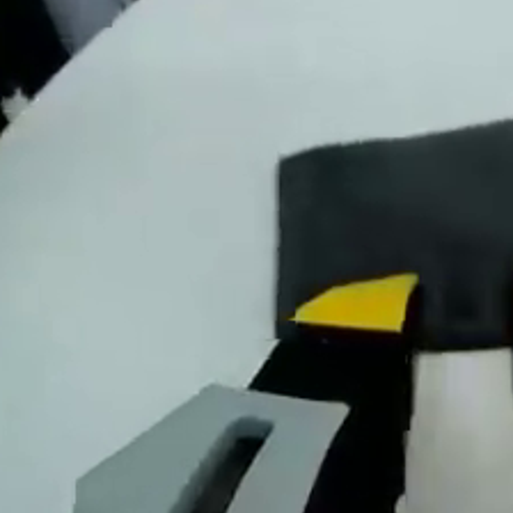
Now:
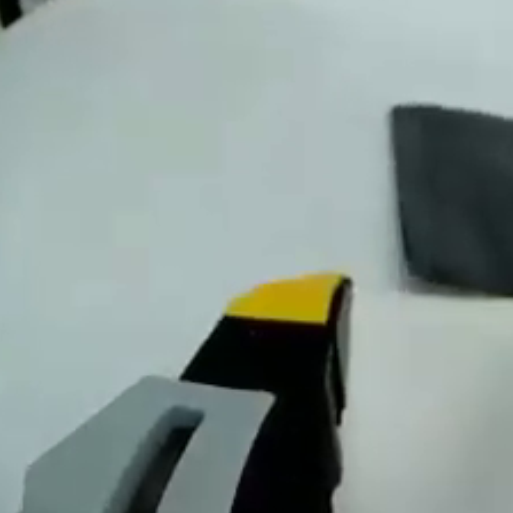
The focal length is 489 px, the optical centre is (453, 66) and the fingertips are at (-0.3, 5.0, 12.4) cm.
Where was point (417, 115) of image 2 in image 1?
[310, 161]
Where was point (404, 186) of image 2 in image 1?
[284, 258]
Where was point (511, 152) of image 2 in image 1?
[410, 176]
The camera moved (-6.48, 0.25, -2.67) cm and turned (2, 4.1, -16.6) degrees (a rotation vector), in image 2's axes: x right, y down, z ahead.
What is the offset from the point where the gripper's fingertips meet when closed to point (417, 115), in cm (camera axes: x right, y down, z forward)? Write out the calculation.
Match in image 1: (310, 161)
Lens distortion: small
Without the rotation = (310, 161) rotated by (-2, -4.1, 16.6) degrees = (246, 130)
Disparity in x = 246 - 417 = -171 px
Pixels from centre = 246 - 453 = -207 px
Depth = (focal length × move right - pixels from centre × move ahead) / disparity = (489 × (-6.48) - (-207) × (-2.67)) / (-171) = (-3168.72 - 552.69) / (-171) = -3721.41 / (-171) = 21.8 cm
Right of the camera = (x - centre x) × depth / focal length = (417 - 453) × 21.8 / 489 = -1.6 cm
Down from the camera = (y - centre y) × depth / focal length = (115 - 66) × 21.8 / 489 = 2.2 cm
From the fingertips = (right, down, depth) - fingertips = (-1.6, 2.2, 21.8) - (-0.3, 5.0, 12.4) = (-1.3, -2.8, 9.4) cm
Between the fingers? no
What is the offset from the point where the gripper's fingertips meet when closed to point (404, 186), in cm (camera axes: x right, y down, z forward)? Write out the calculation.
Match in image 1: (284, 258)
Lens distortion: noticeable, but triangulation still works here
Without the rotation = (284, 258) rotated by (-2, -4.1, 16.6) degrees = (189, 220)
Disparity in x = 189 - 404 = -215 px
Pixels from centre = 189 - 453 = -264 px
Depth = (focal length × move right - pixels from centre × move ahead) / disparity = (489 × (-6.48) - (-264) × (-2.67)) / (-215) = (-3168.72 - 704.88) / (-215) = -3873.6 / (-215) = 18.0 cm
Right of the camera = (x - centre x) × depth / focal length = (404 - 453) × 18.0 / 489 = -1.8 cm
Down from the camera = (y - centre y) × depth / focal length = (186 - 66) × 18.0 / 489 = 4.4 cm
From the fingertips = (right, down, depth) - fingertips = (-1.8, 4.4, 18.0) - (-0.3, 5.0, 12.4) = (-1.5, -0.6, 5.6) cm
Between the fingers? no
